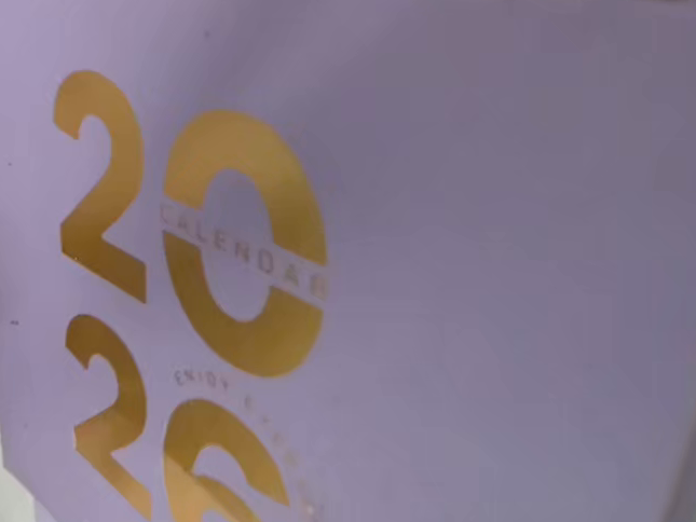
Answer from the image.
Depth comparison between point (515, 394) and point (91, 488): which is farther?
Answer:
point (91, 488)
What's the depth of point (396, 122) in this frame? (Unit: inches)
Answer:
around 3.2 inches
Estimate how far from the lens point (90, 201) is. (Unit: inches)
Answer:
around 4.9 inches
